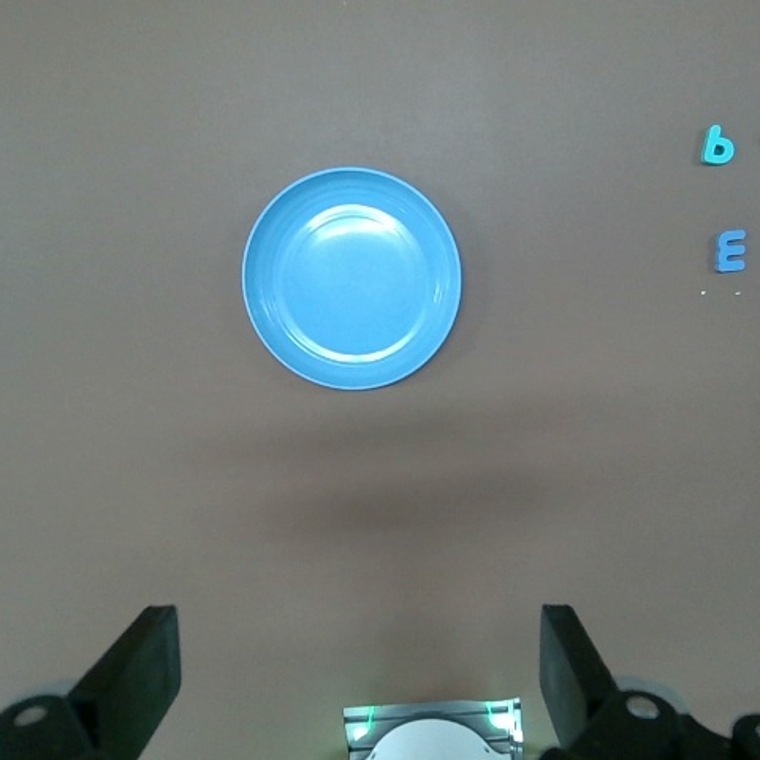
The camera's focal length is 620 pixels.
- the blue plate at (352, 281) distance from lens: 57 centimetres
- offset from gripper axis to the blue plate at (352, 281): Left 4 centimetres; up 12 centimetres
